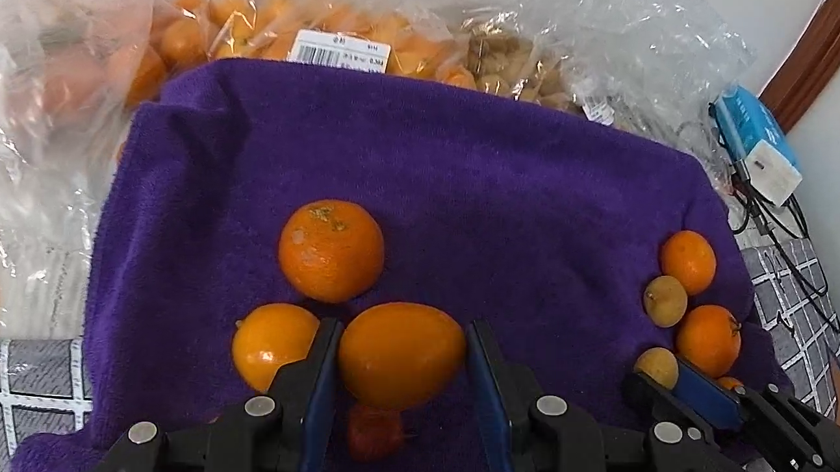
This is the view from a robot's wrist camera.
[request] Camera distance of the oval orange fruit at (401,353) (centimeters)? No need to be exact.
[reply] Roughly 10 cm.
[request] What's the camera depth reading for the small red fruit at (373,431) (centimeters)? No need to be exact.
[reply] Roughly 12 cm.
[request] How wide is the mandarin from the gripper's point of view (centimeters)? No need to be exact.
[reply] Roughly 4 cm.
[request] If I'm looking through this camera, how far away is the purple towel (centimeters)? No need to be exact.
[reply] Roughly 21 cm.
